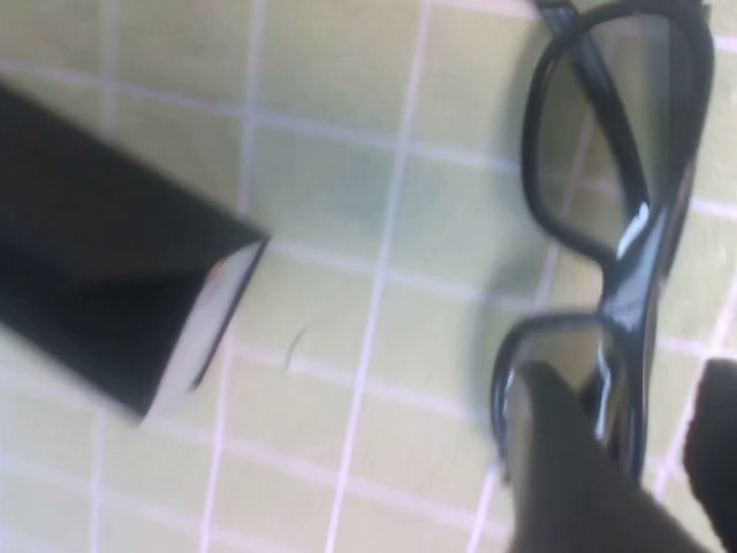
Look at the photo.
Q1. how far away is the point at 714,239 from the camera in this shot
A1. about 0.188 m

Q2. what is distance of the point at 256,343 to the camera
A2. about 0.240 m

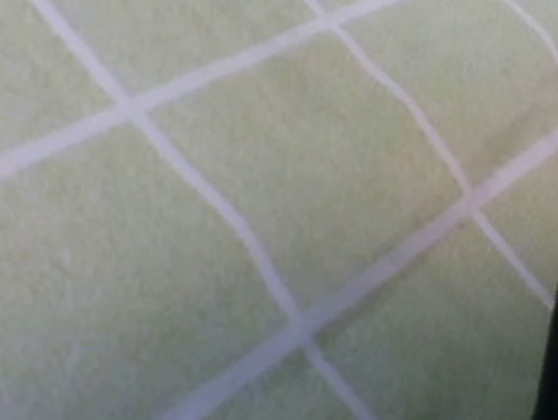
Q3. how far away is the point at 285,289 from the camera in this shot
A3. about 0.161 m

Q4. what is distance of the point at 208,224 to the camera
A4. about 0.160 m

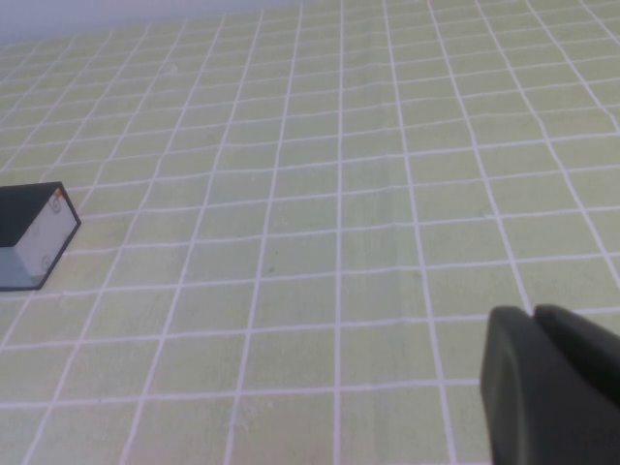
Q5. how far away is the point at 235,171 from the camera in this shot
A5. about 0.445 m

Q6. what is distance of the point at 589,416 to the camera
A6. about 0.076 m

